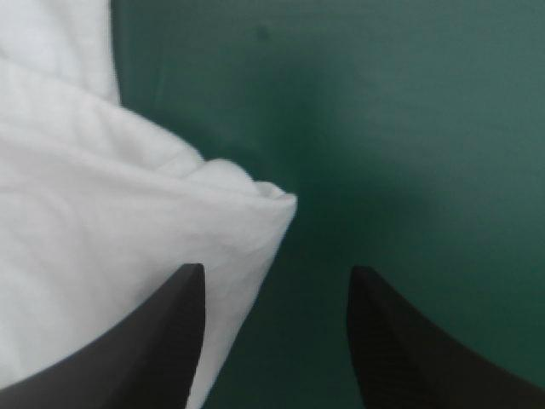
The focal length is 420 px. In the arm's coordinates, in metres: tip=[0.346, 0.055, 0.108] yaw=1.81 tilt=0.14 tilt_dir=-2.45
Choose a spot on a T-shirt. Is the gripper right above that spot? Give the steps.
T-shirt: at (129, 231)
Spot straight below the gripper: (280, 252)
Offset right in the picture ~ -0.051 m
Offset up in the picture ~ 0.010 m
Picture right, in the arm's axes = (cos(yaw), sin(yaw)) = (cos(1.81), sin(1.81)) = (-0.237, 0.972)
Picture up, in the arm's axes = (-sin(yaw), cos(yaw)) = (-0.972, -0.237)
Move = offset right * picture right + offset up * picture up = -0.051 * (-0.237, 0.972) + 0.010 * (-0.972, -0.237) = (0.002, -0.052) m
Target = tip + move = (0.346, 0.055) + (0.002, -0.052) = (0.348, 0.003) m
Length of the move = sqrt(0.002**2 + (-0.052)**2) = 0.052 m
Lined up (within 0.02 m)? 0.052 >= 0.02, so no
